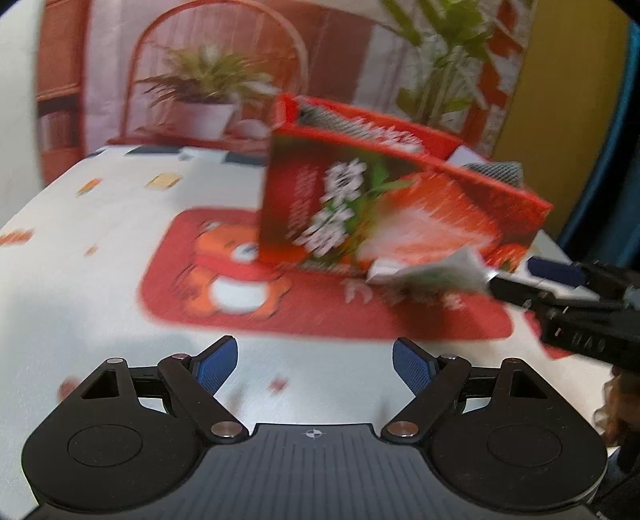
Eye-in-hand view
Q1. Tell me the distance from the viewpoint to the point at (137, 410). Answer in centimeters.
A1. 5.9 centimeters

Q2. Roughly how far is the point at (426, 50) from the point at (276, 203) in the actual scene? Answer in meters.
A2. 0.571 meters

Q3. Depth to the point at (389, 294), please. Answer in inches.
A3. 10.8 inches

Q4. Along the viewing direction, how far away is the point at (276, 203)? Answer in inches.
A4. 9.1 inches

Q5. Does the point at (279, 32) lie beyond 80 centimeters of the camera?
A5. no

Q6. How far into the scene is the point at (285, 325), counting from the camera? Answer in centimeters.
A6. 22.2 centimeters

